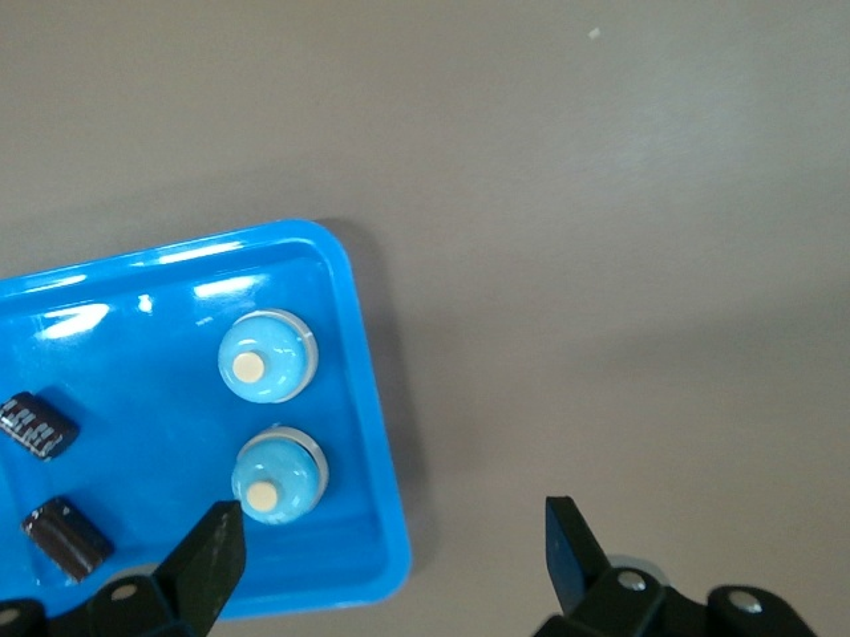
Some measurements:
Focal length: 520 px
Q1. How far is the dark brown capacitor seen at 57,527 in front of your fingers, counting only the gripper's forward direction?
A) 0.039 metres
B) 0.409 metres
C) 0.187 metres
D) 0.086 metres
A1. C

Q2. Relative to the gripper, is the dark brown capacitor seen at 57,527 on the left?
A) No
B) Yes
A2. B

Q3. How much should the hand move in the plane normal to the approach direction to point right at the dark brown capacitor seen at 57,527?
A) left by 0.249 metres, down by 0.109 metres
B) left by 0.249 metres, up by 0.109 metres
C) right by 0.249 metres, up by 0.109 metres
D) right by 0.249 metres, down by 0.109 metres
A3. A

